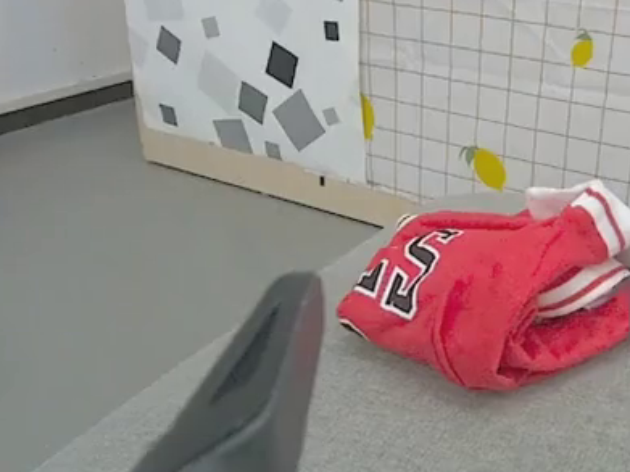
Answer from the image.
Between the spot at 516,163 and the spot at 611,327, the lens is nearest to the spot at 611,327.
The spot at 81,7 lies at roughly 79.1 inches from the camera.
From the spot at 516,163 to the spot at 506,137 it is 1.7 inches.
Of the spot at 408,53 and the spot at 337,466, the camera is farther from the spot at 408,53.
From the lens, the spot at 506,137 is about 46.5 inches away.
Along the camera's viewing axis, the spot at 247,405 is 3.4 inches out.
